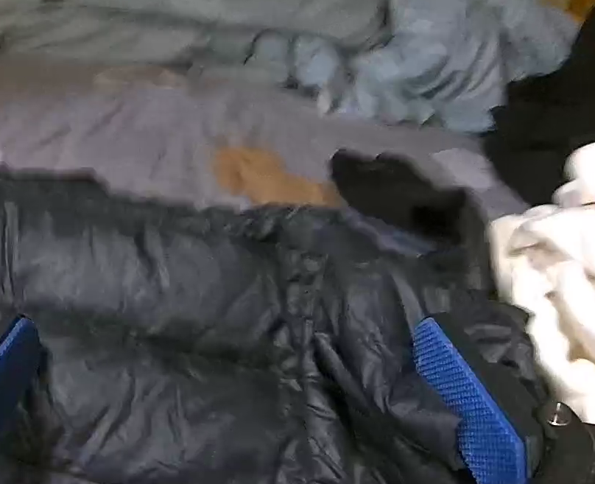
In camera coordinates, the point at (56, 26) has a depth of 23 inches.
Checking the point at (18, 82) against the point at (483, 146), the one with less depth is the point at (18, 82).
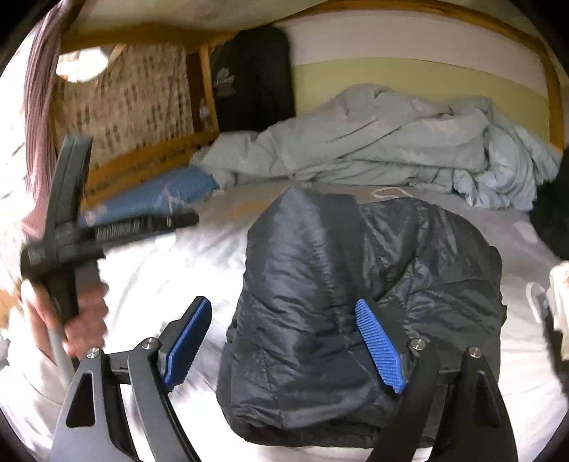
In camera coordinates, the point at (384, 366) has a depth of 3 inches.
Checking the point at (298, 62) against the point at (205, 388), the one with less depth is the point at (205, 388).
